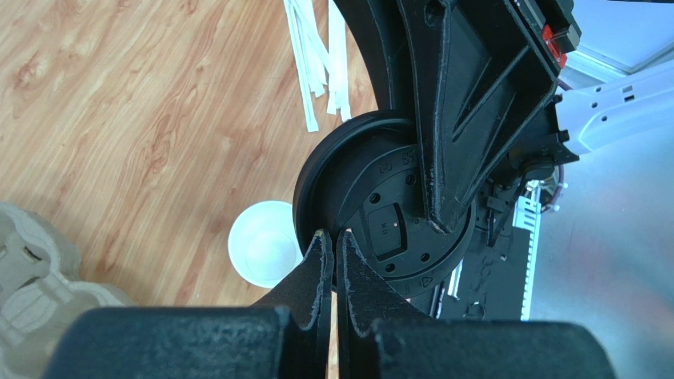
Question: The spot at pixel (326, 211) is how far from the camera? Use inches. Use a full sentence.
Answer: The estimated depth of the spot at pixel (326, 211) from the camera is 5.8in.

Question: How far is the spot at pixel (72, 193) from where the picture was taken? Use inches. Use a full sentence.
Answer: The camera is separated from the spot at pixel (72, 193) by 17.1in.

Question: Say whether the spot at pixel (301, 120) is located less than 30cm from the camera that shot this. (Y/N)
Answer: N

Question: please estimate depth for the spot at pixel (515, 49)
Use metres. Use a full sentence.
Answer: Measured from the camera, the spot at pixel (515, 49) is 0.150m away.

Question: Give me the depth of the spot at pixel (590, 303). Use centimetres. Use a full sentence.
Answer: The spot at pixel (590, 303) appears at a camera distance of 52.6cm.

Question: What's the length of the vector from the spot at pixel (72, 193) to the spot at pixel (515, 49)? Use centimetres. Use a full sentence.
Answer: Going straight from the spot at pixel (72, 193) to the spot at pixel (515, 49) covers 48.2cm.

